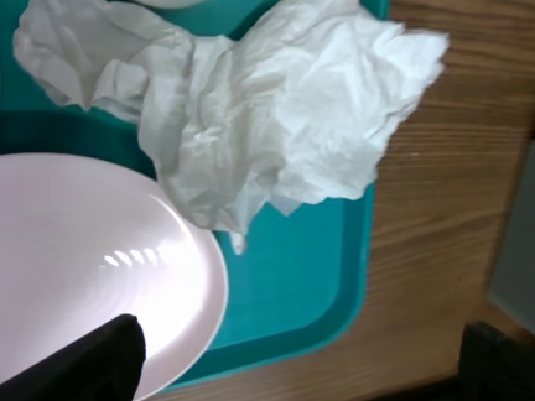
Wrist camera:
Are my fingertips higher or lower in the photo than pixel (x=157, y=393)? higher
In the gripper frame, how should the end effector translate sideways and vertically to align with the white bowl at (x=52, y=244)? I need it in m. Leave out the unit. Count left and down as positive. [0.144, 0.055]
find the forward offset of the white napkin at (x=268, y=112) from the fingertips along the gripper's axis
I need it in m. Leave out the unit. 0.114
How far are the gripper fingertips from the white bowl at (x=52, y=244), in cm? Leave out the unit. 19.7
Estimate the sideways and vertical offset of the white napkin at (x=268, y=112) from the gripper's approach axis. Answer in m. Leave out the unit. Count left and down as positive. [0.016, -0.024]
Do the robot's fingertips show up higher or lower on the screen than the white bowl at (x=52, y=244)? lower
